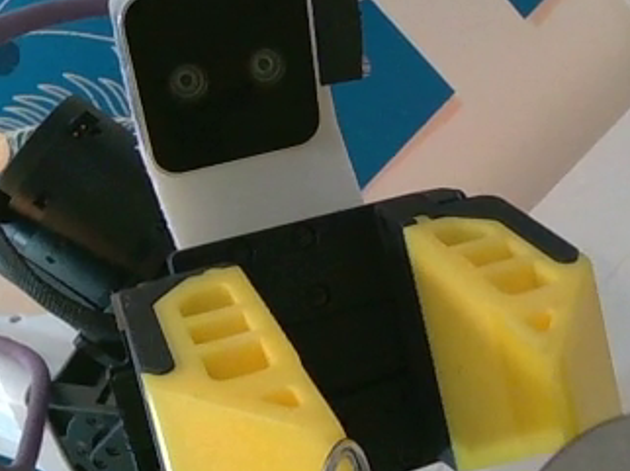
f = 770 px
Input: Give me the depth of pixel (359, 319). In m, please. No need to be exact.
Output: 0.19 meters.
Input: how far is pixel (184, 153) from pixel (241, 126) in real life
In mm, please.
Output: 15 millimeters.
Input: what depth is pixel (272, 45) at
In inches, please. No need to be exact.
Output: 7 inches.
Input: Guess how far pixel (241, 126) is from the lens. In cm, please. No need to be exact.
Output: 18 centimeters.
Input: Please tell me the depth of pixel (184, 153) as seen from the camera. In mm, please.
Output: 180 millimeters.
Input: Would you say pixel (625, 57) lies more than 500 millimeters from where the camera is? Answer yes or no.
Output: Yes.
